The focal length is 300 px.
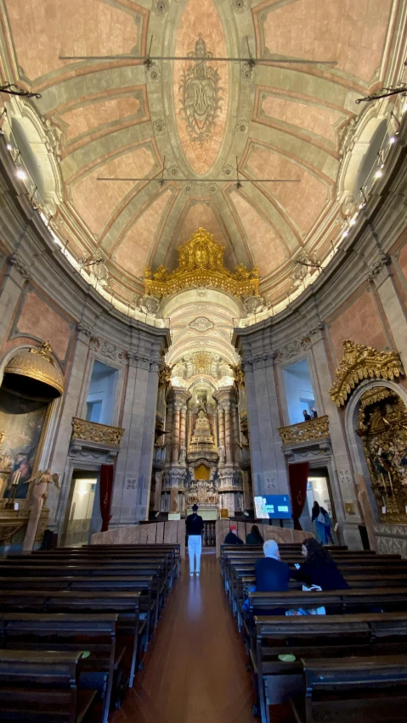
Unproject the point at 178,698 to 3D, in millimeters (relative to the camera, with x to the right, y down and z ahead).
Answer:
(-188, 2580, 2318)

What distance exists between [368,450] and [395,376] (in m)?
2.31

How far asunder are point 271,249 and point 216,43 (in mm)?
7620

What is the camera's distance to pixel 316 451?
392 inches

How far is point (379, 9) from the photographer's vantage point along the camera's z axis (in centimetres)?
812

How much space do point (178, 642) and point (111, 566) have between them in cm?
118

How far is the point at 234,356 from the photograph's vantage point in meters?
22.1

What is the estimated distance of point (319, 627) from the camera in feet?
6.14

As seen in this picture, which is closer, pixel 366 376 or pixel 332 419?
pixel 366 376

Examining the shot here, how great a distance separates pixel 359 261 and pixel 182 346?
15.3m

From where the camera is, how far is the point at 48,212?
10.3 m

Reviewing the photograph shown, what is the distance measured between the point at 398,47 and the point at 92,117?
31.5ft

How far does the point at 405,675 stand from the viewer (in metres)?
1.42

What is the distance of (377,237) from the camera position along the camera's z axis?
25.8 feet

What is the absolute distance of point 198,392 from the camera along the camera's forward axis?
1054 inches

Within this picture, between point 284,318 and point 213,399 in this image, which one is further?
point 213,399

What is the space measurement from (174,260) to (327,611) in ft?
51.8

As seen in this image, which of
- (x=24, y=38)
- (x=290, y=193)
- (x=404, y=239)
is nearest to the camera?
(x=404, y=239)

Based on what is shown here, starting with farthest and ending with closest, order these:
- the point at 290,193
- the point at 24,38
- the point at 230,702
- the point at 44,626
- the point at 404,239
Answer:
the point at 290,193 > the point at 24,38 > the point at 404,239 > the point at 230,702 > the point at 44,626

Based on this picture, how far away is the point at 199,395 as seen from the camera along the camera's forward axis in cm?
2669

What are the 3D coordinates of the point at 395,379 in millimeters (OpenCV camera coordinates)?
(4480, 426, 7082)

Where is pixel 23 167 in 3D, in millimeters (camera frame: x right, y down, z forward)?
(-5341, -5757, 9000)
